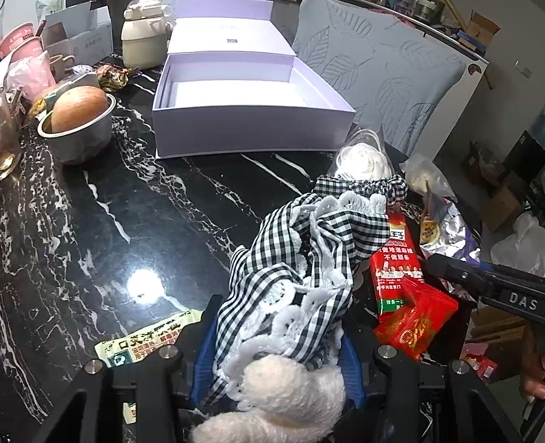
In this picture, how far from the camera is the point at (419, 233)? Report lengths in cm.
Roughly 24.9 cm.
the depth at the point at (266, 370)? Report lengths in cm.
It's roughly 5.9 cm from the lens.
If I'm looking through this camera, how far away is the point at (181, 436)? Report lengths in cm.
4.6 cm, roughly.
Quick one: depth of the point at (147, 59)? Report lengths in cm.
Depth: 40.3 cm.
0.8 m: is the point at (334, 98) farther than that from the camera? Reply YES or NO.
NO
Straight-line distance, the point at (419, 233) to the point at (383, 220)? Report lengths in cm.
17.0 cm
